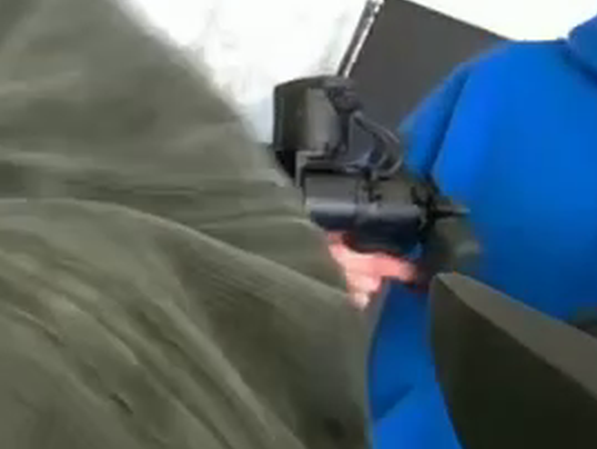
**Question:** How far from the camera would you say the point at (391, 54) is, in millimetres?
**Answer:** The point at (391, 54) sits about 2153mm away.

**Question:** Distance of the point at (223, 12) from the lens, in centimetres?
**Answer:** It's about 229.0cm away.

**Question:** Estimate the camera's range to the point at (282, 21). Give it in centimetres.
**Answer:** 225.9cm, roughly.

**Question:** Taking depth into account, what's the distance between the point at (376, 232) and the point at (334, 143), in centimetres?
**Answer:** Estimated: 8.8cm.

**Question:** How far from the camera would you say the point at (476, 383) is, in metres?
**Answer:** Estimated at 0.097m.

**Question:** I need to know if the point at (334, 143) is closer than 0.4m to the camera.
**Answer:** no

